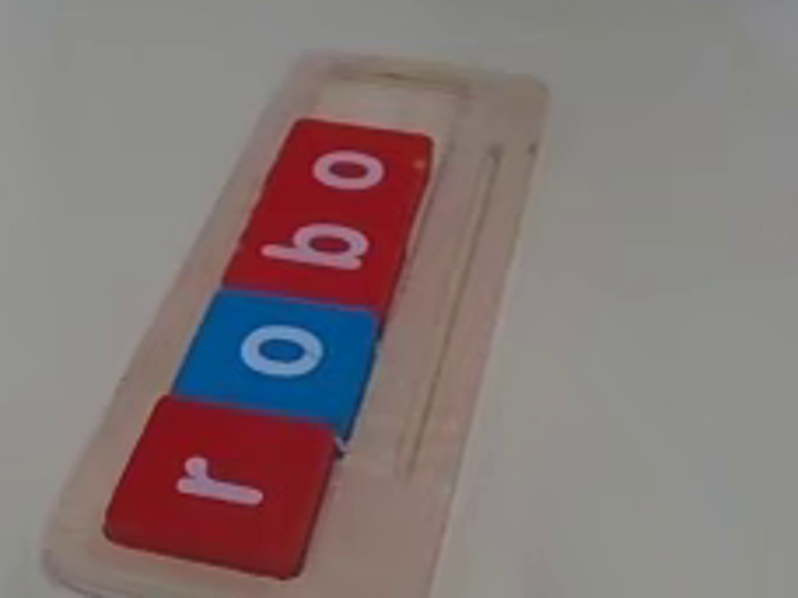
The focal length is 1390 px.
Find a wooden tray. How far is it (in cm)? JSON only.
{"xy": [362, 592], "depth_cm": 22.3}
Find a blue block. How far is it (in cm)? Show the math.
Pixel: (267, 351)
Endpoints: (196, 332), (369, 379)
Span in pixels = sqrt((369 - 196)^2 + (379 - 332)^2) = 179 px
Real span ≈ 3.4 cm
Depth = focal length * real span / span in pixels = 1390 * 3.4 / 179 = 26.4 cm
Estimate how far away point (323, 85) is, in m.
0.340
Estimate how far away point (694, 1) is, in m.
0.373
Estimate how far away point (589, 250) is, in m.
0.293
